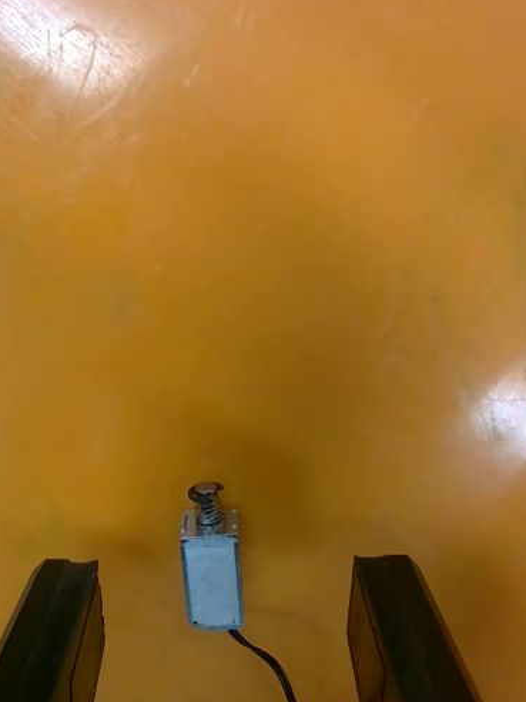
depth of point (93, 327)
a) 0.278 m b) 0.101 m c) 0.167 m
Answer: b)
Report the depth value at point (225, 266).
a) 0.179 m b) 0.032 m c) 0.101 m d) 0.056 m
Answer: c)
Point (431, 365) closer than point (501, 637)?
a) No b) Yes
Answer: b)
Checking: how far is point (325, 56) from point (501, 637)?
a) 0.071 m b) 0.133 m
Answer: b)
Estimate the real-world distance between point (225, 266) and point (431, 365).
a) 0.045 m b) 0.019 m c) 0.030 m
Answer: a)
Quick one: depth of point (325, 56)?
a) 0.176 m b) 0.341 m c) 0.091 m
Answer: c)
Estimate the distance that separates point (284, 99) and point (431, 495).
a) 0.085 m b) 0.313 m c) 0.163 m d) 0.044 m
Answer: a)
